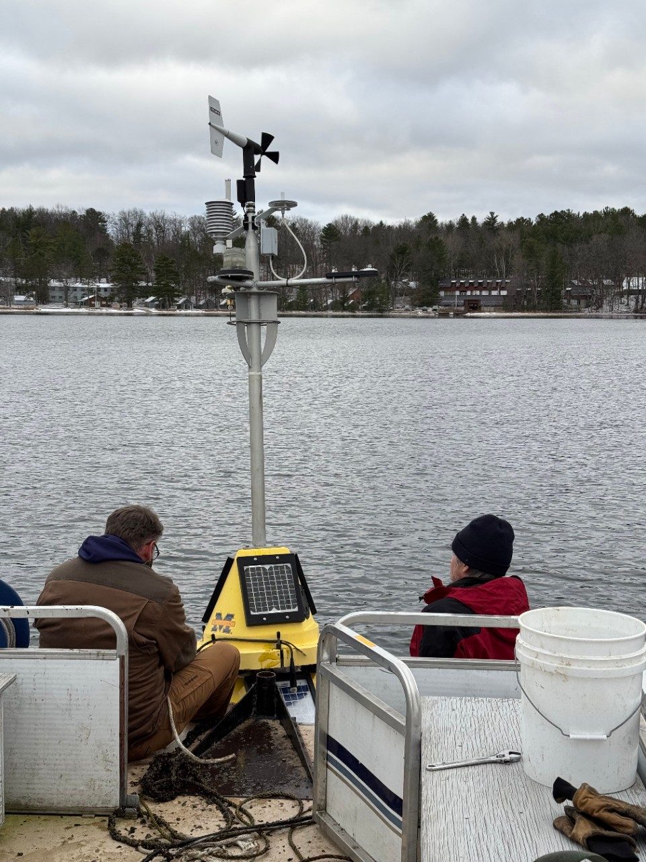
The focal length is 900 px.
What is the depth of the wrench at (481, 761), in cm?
267.6
